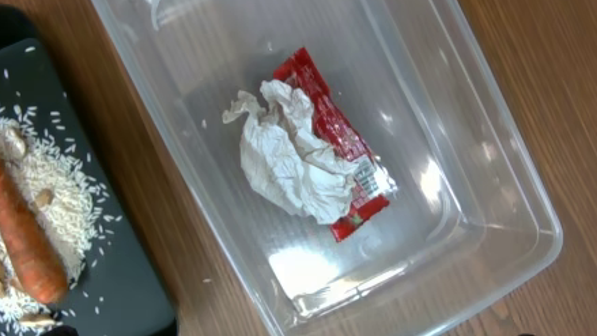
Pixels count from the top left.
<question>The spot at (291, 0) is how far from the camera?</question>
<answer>The camera is separated from the spot at (291, 0) by 14.1 inches.</answer>
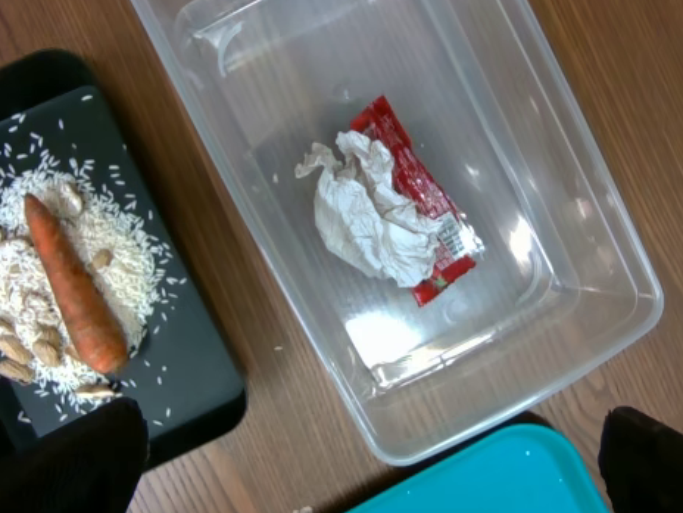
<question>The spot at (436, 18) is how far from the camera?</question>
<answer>The camera is separated from the spot at (436, 18) by 13.7 inches.</answer>
